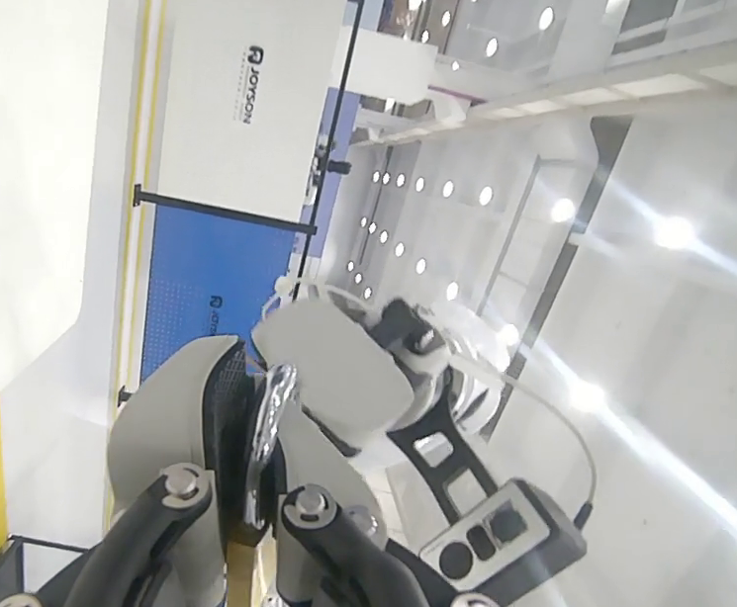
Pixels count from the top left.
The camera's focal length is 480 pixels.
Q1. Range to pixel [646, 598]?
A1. ~6.30 m

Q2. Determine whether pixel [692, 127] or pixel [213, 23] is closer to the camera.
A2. pixel [213, 23]

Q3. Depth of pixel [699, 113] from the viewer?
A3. ~8.03 m

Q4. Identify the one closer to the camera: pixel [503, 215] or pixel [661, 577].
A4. pixel [661, 577]

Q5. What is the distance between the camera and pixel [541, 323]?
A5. ~9.01 m

